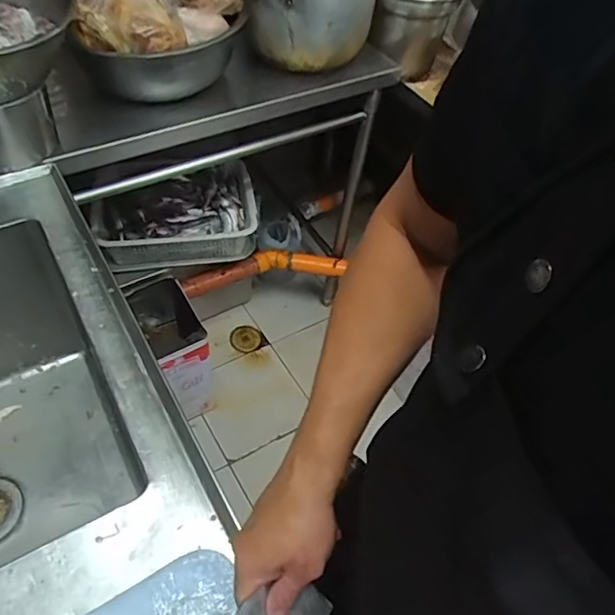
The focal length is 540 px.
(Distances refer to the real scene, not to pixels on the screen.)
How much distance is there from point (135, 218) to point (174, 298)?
0.851 feet

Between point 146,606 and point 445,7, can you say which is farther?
point 445,7

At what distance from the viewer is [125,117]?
991 mm

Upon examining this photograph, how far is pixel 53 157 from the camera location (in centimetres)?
91.6

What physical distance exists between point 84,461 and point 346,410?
0.680 m

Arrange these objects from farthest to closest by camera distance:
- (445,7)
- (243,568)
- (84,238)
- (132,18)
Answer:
(445,7) > (132,18) > (84,238) > (243,568)

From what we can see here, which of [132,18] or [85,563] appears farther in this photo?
[132,18]

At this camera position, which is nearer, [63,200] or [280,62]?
[63,200]

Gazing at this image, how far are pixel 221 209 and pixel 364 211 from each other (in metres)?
0.717

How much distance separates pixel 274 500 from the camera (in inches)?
18.14

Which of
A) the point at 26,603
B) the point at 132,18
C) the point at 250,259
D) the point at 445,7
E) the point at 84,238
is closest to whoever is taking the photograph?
the point at 26,603

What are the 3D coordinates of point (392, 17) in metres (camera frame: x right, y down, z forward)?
(0.186, -0.645, 1.211)

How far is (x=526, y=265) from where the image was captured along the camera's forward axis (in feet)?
0.813

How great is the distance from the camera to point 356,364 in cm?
47.4

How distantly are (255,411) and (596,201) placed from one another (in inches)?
53.99

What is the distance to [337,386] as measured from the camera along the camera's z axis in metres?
0.471

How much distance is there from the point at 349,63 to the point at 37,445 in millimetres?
992

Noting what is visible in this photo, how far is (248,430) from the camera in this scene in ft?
4.879

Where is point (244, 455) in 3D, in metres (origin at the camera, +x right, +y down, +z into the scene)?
(-0.174, 0.404, 1.456)

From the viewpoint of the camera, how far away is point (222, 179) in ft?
5.005

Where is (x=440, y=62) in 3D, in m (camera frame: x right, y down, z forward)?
(0.320, -0.593, 1.321)

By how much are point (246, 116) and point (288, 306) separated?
2.721 feet

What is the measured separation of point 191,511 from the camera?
56.6cm
